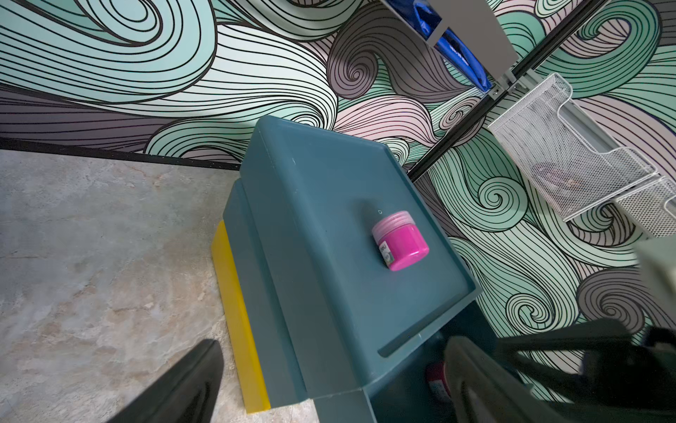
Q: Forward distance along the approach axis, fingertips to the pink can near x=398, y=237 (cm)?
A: 10.1 centimetres
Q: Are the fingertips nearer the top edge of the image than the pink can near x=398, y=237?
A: no
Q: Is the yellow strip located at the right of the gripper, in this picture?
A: no
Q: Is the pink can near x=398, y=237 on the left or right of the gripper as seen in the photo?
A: right
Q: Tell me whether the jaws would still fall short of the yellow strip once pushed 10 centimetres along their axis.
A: no
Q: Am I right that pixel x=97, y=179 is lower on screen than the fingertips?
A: no
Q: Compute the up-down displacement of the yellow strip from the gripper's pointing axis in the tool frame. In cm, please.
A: down by 19.0 centimetres
